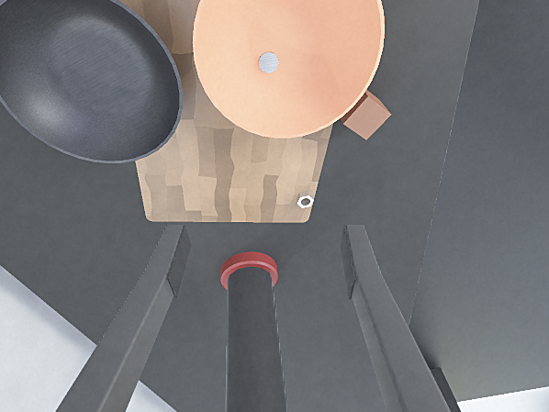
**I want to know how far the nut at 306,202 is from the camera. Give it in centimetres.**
About 44.0cm

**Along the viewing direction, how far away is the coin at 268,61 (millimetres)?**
About 312mm

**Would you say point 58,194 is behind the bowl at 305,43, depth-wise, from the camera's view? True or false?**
True

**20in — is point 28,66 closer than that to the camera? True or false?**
True

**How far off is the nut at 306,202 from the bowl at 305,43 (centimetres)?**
About 19.8cm

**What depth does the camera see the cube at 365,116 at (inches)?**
About 13.0in

